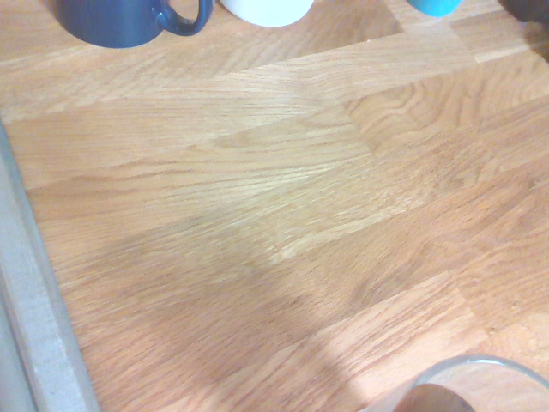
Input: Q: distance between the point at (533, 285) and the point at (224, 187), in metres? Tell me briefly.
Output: The point at (224, 187) lies at a distance from the point at (533, 285) of about 0.220 m.
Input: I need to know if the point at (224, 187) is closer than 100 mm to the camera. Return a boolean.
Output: false
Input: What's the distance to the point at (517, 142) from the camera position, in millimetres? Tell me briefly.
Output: The point at (517, 142) is at a depth of 413 mm.
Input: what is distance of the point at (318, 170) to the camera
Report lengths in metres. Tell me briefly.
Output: From the lens, the point at (318, 170) is about 0.357 m away.
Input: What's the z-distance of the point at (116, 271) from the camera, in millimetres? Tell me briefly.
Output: The point at (116, 271) lies at roughly 293 mm from the camera.
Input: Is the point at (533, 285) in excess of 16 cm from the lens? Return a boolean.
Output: true
